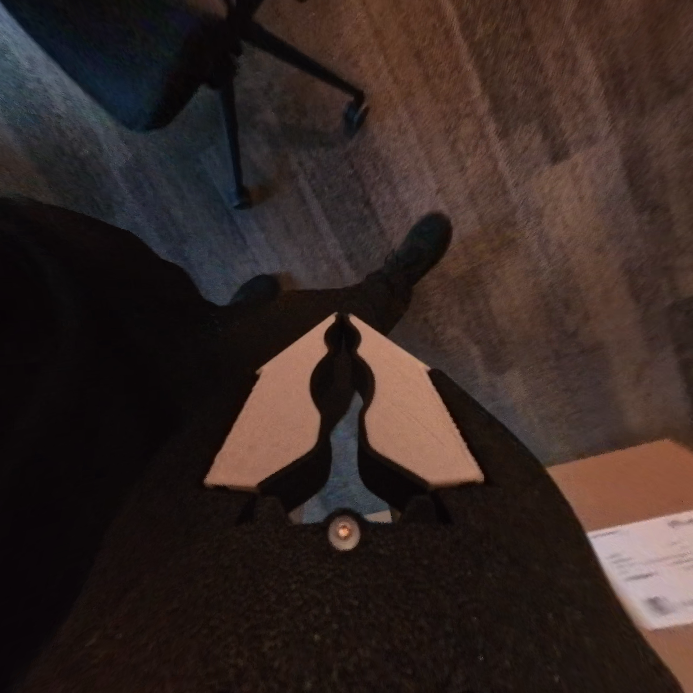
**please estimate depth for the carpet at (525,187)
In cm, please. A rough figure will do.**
about 80 centimeters

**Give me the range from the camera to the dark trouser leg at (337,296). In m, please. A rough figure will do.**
about 0.39 meters

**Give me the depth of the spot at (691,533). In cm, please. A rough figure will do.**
about 49 centimeters

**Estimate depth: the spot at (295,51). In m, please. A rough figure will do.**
about 0.65 meters

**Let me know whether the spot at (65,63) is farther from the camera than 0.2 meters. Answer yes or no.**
yes

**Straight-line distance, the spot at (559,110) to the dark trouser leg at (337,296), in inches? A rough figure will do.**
about 34 inches

